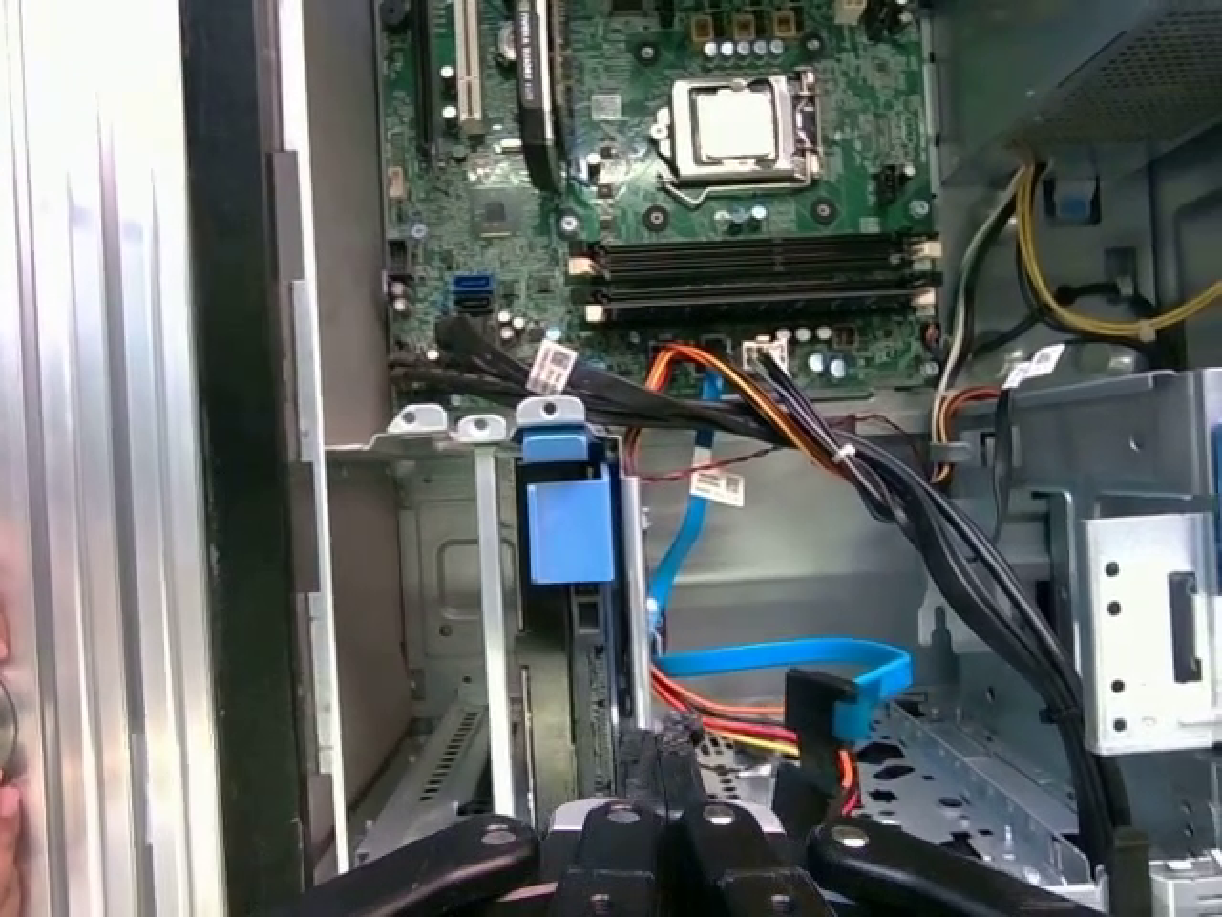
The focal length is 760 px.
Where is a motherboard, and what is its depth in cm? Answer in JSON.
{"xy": [625, 176], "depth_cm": 33.5}
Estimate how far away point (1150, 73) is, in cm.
25.1
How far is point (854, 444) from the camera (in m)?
0.286
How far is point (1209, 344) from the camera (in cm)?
31.8
